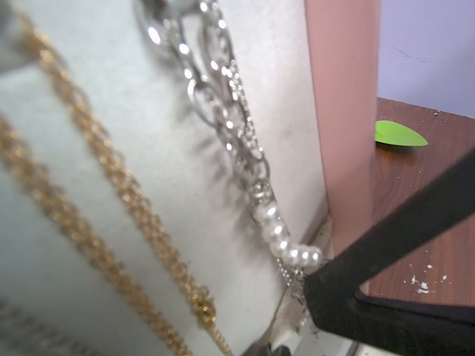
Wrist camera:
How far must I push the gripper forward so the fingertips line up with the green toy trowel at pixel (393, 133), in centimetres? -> 32.7
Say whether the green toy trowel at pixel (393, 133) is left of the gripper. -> no
